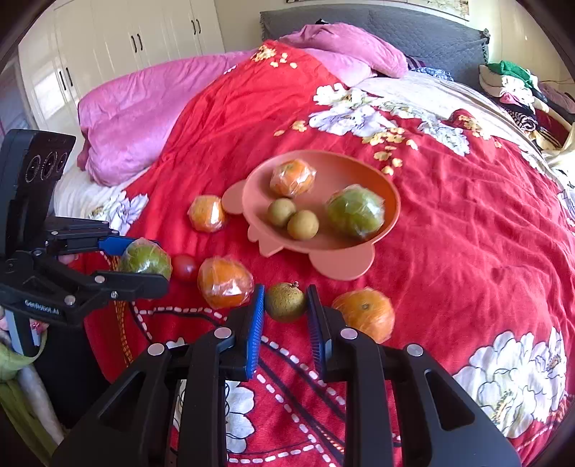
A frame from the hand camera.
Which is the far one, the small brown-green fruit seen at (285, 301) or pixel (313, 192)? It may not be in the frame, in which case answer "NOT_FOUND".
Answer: Pixel (313, 192) sits farther back.
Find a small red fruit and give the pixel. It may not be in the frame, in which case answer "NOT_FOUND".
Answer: (184, 268)
